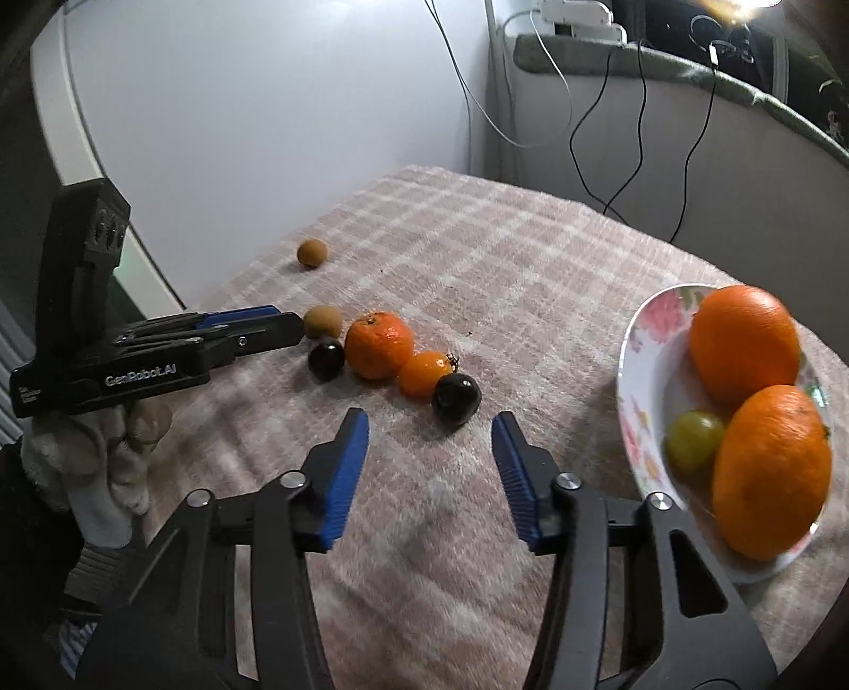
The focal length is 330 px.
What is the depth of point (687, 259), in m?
0.221
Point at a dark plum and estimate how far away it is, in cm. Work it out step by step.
Pixel: (457, 398)
Opposite edges: (437, 417), (473, 379)
Apparent size = √((473 − 437)² + (417 − 379)²) = 52 px
True size ≈ 2.6 cm
Depth = focal length × true size / apparent size = 330 × 2.6 / 52 = 16.5 cm
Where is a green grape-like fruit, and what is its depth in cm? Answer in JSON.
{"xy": [694, 443], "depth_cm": 10.2}
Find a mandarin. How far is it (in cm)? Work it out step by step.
Pixel: (378, 344)
Opposite edges: (356, 374), (398, 317)
Apparent size = √((398 − 356)² + (374 − 317)²) = 71 px
True size ≈ 4.0 cm
Depth = focal length × true size / apparent size = 330 × 4.0 / 71 = 18.6 cm
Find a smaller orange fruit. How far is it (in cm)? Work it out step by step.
Pixel: (425, 374)
Opposite edges: (405, 395), (442, 352)
Apparent size = √((442 − 405)² + (395 − 352)²) = 57 px
True size ≈ 3.0 cm
Depth = focal length × true size / apparent size = 330 × 3.0 / 57 = 17.4 cm
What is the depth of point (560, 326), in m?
0.195
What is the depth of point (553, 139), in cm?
47.8
